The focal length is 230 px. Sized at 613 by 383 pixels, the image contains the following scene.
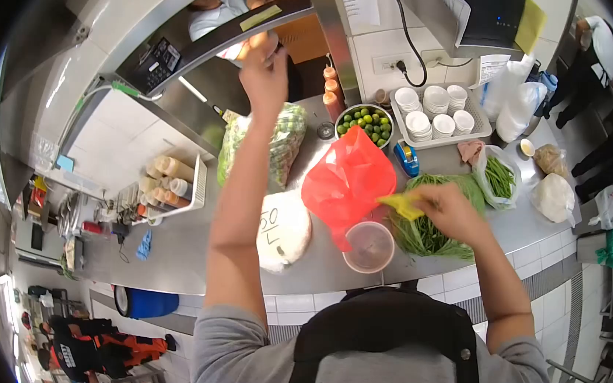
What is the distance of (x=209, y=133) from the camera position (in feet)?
2.903

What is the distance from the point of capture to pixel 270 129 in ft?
1.174

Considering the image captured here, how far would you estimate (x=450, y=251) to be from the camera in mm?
499

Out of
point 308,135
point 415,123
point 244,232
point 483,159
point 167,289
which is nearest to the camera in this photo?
point 244,232

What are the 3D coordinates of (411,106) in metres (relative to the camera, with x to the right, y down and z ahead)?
(0.342, -0.284, 0.651)

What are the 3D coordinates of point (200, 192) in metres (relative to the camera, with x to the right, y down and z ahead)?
(-0.431, 0.001, 0.852)

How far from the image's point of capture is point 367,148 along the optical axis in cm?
51.3

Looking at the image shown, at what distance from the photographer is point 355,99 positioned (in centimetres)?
71.2

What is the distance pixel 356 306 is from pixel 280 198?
51.6 cm

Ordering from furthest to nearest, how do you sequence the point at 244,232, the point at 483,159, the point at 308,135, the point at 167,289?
the point at 167,289 > the point at 308,135 > the point at 483,159 > the point at 244,232

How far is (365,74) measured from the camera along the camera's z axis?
0.623 m

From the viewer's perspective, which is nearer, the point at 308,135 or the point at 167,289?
the point at 308,135

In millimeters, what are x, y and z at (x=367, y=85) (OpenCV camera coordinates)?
(197, -353, 675)

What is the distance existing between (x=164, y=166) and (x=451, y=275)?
1.724 meters

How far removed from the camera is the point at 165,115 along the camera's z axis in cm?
65.0

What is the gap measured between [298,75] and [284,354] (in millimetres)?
1545

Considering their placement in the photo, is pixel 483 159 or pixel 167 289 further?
pixel 167 289

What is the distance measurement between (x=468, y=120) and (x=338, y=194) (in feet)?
1.641

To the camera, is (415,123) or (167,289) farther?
(167,289)

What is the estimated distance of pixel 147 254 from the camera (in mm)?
958

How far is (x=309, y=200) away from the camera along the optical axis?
0.572 metres

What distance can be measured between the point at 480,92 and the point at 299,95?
4.028 ft

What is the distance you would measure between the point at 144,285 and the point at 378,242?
124.6cm
